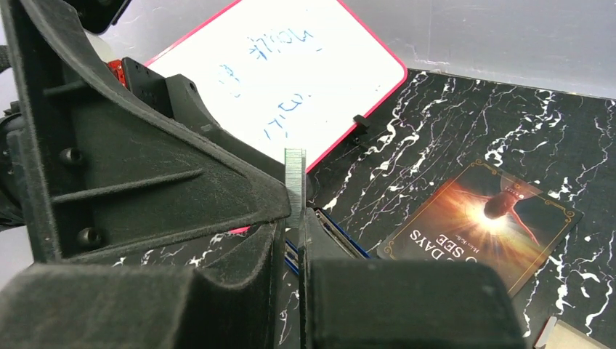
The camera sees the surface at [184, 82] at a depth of 20.7 cm.
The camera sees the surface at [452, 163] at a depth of 48.4 cm.
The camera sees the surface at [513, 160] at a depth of 45.7 cm.
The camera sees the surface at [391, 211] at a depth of 46.0 cm.
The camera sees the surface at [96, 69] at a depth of 11.5 cm.
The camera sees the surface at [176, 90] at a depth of 20.7 cm.
